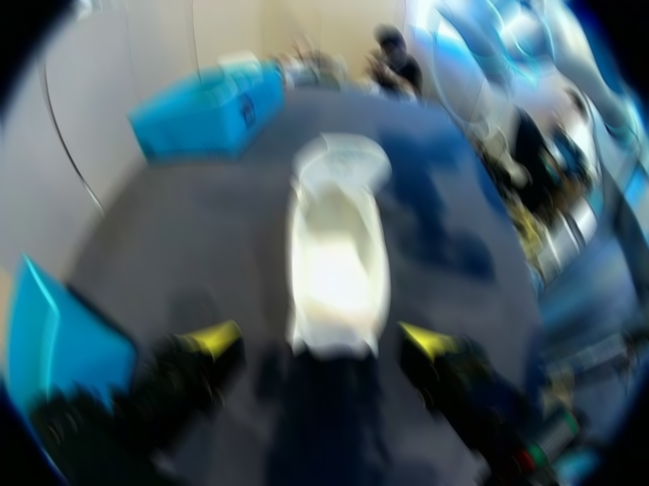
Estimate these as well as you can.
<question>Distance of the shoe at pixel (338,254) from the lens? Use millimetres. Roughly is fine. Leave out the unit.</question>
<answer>273</answer>
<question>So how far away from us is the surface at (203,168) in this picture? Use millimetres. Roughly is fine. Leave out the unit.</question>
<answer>400</answer>
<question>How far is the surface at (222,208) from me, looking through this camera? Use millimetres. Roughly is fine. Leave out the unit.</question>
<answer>336</answer>
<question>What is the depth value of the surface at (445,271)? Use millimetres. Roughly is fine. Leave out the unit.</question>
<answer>289</answer>
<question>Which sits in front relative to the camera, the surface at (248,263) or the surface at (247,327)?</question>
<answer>surface at (247,327)</answer>
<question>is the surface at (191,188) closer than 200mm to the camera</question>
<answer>no</answer>
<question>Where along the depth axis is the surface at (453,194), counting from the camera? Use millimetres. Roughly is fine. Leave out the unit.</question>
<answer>394</answer>
